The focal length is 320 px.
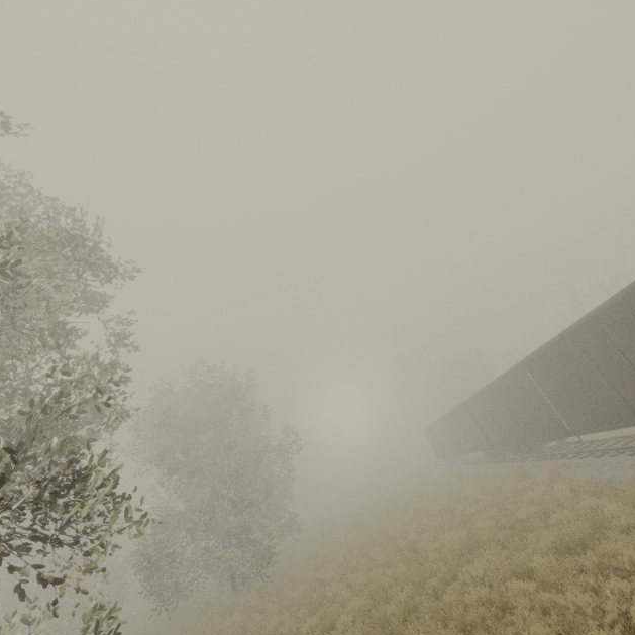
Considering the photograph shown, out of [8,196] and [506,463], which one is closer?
[8,196]

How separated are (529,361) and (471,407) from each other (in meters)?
9.72

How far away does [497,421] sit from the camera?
20706 millimetres

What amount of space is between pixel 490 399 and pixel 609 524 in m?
12.1

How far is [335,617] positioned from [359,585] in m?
2.80

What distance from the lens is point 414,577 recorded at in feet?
34.0

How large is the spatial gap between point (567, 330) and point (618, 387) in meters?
2.34

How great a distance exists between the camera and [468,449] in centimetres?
2786

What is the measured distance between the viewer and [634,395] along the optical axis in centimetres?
1064

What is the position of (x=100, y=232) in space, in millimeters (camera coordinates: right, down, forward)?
(-7266, -2829, 10767)

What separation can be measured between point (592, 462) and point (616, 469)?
2.04 meters

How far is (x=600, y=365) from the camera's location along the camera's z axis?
11.5 metres

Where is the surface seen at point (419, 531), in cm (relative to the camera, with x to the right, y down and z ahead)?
(508, 1069, 1618)

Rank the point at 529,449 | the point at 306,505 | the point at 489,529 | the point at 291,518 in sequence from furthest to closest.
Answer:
1. the point at 306,505
2. the point at 291,518
3. the point at 529,449
4. the point at 489,529

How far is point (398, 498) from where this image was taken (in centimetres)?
3142

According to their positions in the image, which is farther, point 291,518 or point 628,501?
point 291,518

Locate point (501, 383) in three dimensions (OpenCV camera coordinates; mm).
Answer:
(10394, 3729, 18346)

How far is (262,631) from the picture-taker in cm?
1225

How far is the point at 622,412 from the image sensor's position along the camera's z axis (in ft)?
37.3

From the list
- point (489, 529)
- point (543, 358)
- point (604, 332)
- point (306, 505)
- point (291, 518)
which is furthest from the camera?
point (306, 505)

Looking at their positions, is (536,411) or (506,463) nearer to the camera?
(536,411)

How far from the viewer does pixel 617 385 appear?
11.1m

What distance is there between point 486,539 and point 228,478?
15128 mm
